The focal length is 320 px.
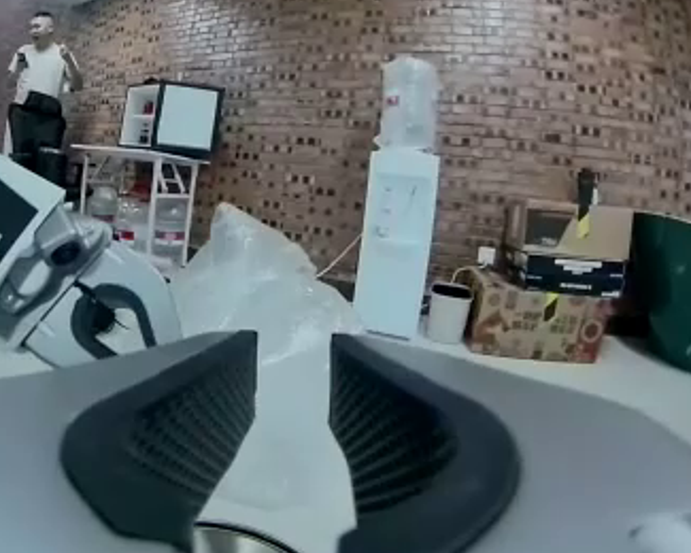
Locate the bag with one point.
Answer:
(256, 264)

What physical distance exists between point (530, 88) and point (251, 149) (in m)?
1.709

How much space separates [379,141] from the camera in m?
1.388

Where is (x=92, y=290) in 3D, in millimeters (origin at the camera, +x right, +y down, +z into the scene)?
(-155, 18, 168)

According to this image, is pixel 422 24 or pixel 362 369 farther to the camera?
pixel 422 24

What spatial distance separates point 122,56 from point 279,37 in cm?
160.0

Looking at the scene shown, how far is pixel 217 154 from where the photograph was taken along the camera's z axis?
192.1 centimetres

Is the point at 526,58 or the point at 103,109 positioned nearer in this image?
the point at 526,58

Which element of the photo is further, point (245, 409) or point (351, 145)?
point (351, 145)

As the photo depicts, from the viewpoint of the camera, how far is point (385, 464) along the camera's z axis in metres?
0.092

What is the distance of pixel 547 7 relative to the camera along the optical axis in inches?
51.28

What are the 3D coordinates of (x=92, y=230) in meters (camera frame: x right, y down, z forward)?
(-0.154, -0.019, 0.160)

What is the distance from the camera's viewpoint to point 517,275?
1.470m

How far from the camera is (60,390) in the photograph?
0.064 m

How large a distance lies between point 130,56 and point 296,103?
1714 mm

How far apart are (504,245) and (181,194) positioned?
192.1 centimetres

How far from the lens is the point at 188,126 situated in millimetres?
1619

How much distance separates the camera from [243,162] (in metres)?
1.897
